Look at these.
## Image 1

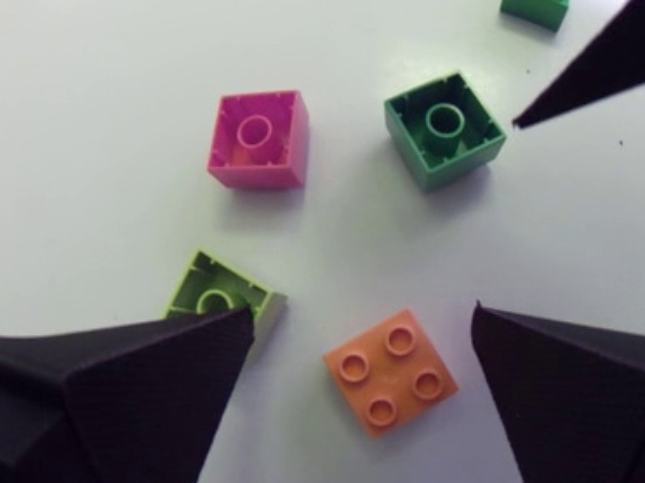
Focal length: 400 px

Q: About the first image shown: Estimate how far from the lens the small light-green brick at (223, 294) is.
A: The small light-green brick at (223, 294) sits about 12.6 cm away.
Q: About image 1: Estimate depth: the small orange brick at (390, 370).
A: Estimated at 11.4 cm.
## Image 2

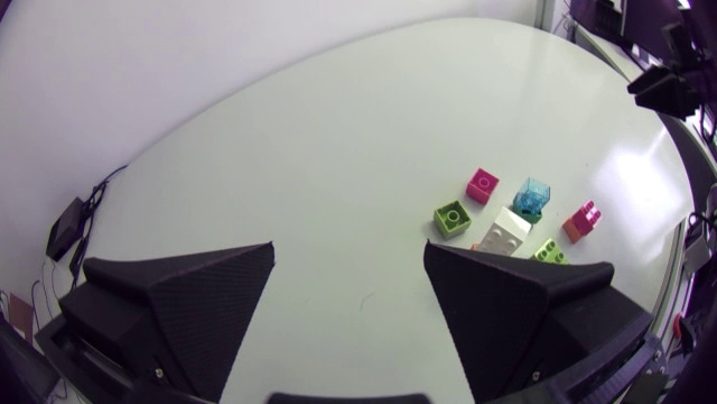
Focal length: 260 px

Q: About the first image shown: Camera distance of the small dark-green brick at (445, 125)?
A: Maybe 13.3 cm.
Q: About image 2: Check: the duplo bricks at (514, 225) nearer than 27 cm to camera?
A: yep
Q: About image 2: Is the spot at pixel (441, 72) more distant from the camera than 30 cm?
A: yep
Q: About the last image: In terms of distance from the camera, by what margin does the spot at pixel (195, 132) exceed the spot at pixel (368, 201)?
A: by 18.5 cm
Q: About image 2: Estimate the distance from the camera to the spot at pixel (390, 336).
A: The spot at pixel (390, 336) sits about 21.4 cm away.
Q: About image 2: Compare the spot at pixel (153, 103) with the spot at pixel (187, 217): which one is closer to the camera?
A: The spot at pixel (187, 217), I think.
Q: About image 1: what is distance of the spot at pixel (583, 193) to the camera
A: The spot at pixel (583, 193) sits about 13.0 cm away.
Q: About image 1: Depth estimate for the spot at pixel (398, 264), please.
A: Roughly 13.8 cm.
